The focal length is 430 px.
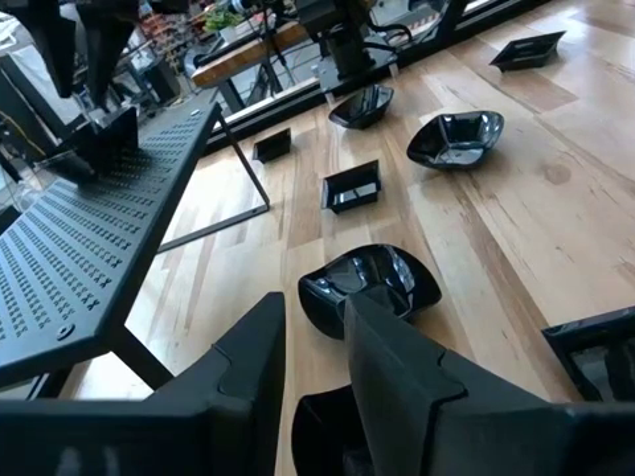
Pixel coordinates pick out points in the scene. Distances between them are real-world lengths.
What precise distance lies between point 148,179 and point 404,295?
0.21 m

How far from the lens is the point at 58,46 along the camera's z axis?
356mm

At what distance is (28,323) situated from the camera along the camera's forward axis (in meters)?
0.21

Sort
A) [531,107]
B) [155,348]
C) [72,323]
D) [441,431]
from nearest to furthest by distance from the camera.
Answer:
[441,431], [72,323], [155,348], [531,107]

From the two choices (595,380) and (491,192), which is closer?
(595,380)

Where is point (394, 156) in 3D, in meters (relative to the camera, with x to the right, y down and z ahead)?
(0.085, -0.091, 0.489)

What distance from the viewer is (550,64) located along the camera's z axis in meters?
0.51

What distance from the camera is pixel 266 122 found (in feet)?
2.51

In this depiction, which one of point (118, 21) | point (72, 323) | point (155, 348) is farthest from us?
point (155, 348)

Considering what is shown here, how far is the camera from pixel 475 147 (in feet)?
1.38

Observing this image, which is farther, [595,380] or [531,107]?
[531,107]

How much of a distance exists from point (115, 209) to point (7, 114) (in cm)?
411.9

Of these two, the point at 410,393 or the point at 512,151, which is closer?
the point at 410,393

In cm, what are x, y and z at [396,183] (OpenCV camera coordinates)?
(7.9, -5.6, 44.6)

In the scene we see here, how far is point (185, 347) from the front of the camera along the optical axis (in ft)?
1.23

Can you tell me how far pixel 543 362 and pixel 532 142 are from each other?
0.783ft

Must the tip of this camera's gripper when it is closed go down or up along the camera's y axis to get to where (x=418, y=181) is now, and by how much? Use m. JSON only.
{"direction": "up", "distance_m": 0.075}

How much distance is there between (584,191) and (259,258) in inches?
11.14

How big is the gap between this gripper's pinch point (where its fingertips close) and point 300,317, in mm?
241

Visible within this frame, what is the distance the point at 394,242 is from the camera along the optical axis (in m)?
0.37

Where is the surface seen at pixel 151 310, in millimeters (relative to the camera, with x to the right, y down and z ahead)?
(-178, 77, 445)

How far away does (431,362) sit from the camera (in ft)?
0.24

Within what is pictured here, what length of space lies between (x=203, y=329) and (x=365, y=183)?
0.22m

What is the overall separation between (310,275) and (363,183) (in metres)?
0.15

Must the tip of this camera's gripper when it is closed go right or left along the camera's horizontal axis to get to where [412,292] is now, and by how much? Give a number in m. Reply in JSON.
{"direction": "right", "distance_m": 0.060}

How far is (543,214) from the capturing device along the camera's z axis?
0.33 m

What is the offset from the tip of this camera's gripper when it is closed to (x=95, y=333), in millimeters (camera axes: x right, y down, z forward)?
(-97, 21, 67)
